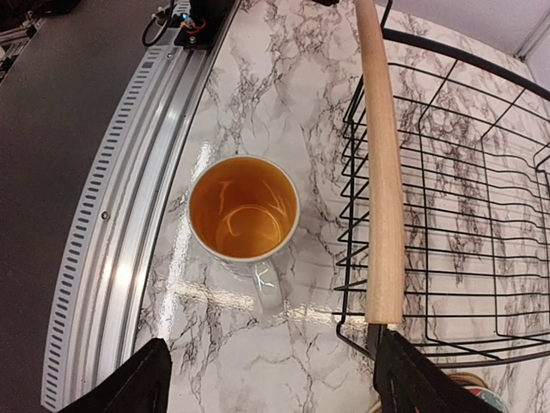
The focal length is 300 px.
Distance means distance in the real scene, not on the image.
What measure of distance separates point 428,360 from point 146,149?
38.7cm

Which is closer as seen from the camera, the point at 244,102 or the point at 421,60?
the point at 244,102

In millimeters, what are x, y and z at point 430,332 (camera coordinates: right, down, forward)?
(197, 156, 302)

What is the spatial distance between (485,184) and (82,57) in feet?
2.397

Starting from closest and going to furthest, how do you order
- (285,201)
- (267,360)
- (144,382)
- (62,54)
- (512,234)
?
1. (144,382)
2. (285,201)
3. (267,360)
4. (512,234)
5. (62,54)

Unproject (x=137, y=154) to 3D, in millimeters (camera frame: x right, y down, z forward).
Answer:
(-177, -67, 368)

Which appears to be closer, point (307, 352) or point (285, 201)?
point (285, 201)

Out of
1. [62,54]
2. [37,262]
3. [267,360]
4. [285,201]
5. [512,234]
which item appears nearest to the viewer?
[285,201]

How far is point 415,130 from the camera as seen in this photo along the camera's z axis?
1.294ft

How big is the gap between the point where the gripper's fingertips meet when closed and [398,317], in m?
0.062

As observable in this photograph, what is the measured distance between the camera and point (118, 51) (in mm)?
438

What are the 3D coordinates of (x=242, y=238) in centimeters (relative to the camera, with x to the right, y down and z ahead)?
(-2.8, 3.8, 32.4)

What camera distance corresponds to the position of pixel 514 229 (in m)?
0.348

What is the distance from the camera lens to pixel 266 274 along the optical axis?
0.219m

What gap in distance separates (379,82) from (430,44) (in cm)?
16.7

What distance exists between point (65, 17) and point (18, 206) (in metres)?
0.485

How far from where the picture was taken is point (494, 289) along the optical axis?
31.8 cm

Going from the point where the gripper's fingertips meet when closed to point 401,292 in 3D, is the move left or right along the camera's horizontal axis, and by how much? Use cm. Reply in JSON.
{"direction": "right", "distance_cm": 6.0}

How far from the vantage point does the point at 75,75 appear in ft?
1.381

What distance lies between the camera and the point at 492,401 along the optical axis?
215 millimetres

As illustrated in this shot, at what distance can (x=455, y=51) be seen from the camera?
0.253 m

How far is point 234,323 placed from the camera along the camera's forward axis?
0.305 m

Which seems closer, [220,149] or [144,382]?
[144,382]

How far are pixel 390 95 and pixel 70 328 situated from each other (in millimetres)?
410

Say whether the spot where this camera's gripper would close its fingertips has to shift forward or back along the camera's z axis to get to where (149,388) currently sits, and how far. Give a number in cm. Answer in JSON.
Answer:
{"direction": "back", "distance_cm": 1.8}

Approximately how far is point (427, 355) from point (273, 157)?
0.315 metres

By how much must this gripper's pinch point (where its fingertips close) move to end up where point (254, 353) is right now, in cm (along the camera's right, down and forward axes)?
(-1.7, 11.0, 20.1)
